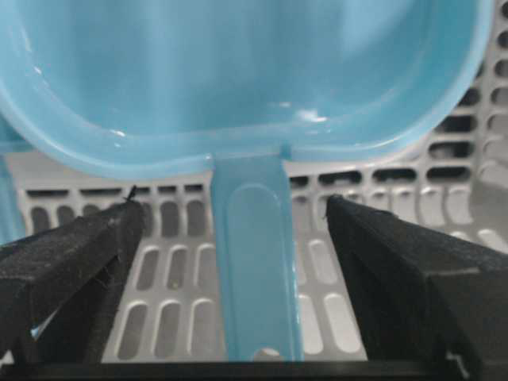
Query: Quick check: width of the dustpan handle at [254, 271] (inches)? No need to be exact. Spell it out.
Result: One inch
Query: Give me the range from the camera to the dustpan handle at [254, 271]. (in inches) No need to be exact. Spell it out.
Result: Six inches
